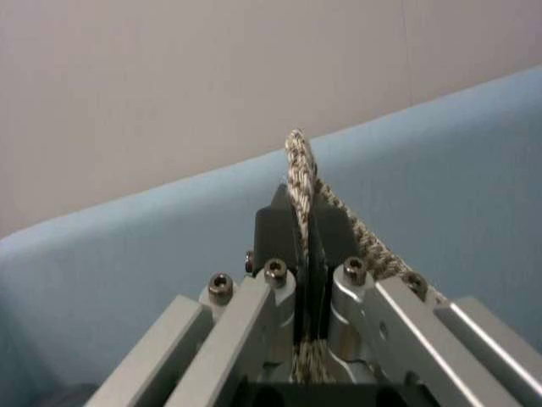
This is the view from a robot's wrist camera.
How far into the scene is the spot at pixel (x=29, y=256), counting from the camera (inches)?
Around 26.3 in.
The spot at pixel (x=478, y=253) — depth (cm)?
Around 49.6 cm.
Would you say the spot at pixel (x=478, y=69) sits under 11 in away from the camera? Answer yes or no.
No.
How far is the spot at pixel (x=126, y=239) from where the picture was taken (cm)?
Around 61.3 cm.
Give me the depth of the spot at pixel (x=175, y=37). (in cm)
Around 60.5 cm.
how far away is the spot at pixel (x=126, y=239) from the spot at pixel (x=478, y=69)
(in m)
Around 0.787 m.
